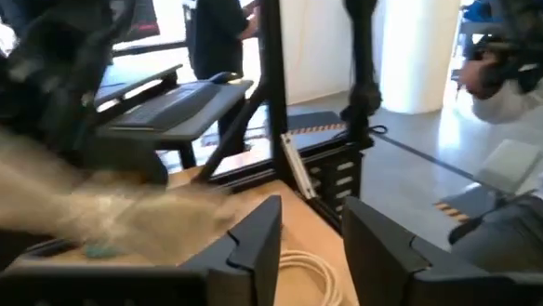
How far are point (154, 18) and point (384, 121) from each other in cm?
250.3

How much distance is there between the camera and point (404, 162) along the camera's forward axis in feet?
7.759

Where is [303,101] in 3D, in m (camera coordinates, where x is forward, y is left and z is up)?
(3.771, -0.405, 0.640)

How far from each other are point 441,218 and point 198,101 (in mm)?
1555

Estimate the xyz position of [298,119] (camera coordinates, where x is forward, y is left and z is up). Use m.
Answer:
(3.272, -0.301, 0.363)

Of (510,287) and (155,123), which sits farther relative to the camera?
(155,123)

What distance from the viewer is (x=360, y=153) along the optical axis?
2.605 ft

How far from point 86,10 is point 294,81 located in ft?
11.605

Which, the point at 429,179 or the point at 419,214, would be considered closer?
the point at 419,214

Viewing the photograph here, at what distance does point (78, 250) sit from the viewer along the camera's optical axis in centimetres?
55.5

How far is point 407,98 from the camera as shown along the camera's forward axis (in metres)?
3.167

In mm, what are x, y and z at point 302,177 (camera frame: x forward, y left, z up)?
(651, -68, -52)

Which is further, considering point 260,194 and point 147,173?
point 260,194

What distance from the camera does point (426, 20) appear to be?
2775 mm

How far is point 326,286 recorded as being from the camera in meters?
0.440

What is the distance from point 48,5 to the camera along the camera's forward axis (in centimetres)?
18.6

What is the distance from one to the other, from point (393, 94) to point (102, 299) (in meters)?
3.549

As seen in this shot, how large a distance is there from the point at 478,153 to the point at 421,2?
146.9cm

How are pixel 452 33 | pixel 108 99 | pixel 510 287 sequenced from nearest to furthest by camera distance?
pixel 510 287 → pixel 108 99 → pixel 452 33

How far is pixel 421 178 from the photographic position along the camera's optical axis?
7.029ft

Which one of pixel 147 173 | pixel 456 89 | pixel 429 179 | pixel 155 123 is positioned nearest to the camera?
pixel 147 173

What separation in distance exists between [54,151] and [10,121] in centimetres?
2.8

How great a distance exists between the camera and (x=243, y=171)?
724mm
